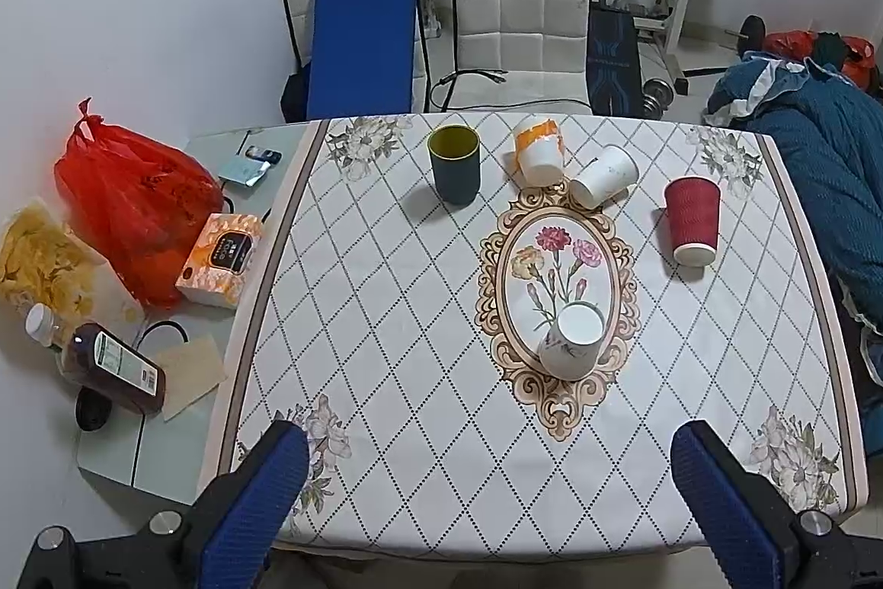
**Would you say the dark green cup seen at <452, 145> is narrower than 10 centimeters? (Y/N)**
Y

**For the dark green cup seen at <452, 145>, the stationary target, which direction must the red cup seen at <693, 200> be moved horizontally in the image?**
Left

